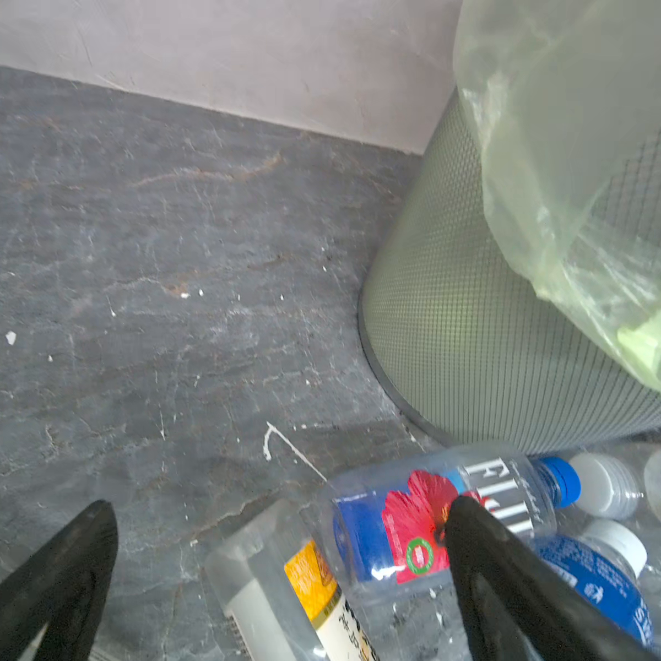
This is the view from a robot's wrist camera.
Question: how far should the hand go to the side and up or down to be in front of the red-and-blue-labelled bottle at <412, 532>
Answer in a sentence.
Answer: Centering the claw on the red-and-blue-labelled bottle at <412, 532> means moving it 6.9 centimetres right and 9.7 centimetres down.

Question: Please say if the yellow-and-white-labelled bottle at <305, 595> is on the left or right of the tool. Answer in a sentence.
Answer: To line up with the yellow-and-white-labelled bottle at <305, 595>, the gripper must shift right.

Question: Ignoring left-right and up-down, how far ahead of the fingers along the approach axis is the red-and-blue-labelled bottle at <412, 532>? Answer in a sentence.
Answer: Along the tool axis, the red-and-blue-labelled bottle at <412, 532> sits beyond the tool tip by 6.5 centimetres.

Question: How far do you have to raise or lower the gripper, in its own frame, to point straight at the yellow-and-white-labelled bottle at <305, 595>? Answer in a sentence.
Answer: In the eye-in-hand camera, the up/down gap between the gripper's aim and the yellow-and-white-labelled bottle at <305, 595> is 11.0 centimetres down.

